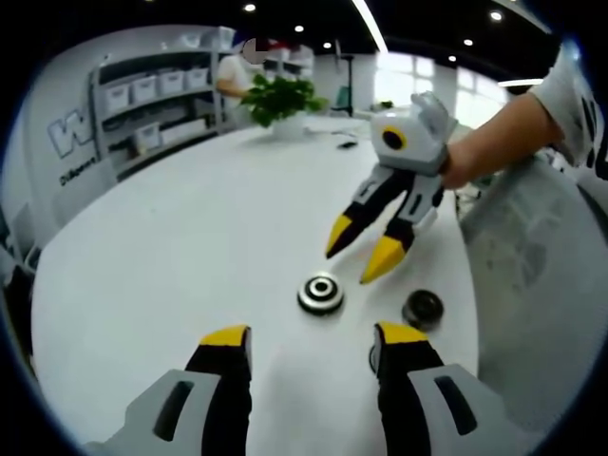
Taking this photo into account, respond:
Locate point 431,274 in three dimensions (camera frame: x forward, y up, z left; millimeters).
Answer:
(209, -49, -148)

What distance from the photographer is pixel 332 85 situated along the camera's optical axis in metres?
3.485

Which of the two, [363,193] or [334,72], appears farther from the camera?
[334,72]

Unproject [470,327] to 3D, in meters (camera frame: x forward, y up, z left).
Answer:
(0.145, -0.099, -0.170)

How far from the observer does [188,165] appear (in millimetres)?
598

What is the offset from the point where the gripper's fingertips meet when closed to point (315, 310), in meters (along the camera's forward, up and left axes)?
(0.053, -0.009, -0.002)

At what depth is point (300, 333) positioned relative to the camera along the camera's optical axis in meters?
0.163

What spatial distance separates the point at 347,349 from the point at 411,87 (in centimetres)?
484.8

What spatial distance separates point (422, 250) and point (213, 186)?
0.438 m

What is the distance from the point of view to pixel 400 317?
169 millimetres

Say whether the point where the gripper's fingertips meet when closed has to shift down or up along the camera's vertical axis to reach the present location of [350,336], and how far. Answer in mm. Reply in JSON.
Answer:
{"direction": "down", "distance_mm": 32}

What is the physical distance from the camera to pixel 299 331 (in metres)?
0.165

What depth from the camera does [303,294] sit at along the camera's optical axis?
178 mm

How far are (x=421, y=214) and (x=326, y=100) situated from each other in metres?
0.729

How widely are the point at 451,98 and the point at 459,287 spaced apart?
192.15 inches

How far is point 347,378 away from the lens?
128 millimetres

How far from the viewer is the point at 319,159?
547 mm

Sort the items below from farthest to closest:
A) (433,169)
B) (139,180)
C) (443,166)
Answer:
1. (139,180)
2. (443,166)
3. (433,169)

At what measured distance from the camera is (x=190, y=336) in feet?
0.498

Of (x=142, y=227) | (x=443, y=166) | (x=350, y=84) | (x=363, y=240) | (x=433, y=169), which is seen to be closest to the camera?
(x=433, y=169)

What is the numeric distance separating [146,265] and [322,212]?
288 millimetres

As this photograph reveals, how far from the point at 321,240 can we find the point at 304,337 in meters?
0.134

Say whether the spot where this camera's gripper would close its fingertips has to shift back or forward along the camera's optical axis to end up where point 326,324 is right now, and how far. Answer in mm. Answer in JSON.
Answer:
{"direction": "forward", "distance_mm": 55}

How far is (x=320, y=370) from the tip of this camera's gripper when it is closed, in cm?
5.6

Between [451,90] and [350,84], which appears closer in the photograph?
[350,84]

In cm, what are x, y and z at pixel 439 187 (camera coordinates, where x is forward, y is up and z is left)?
(16.5, 4.5, -12.7)

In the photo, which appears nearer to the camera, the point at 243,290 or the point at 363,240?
the point at 243,290
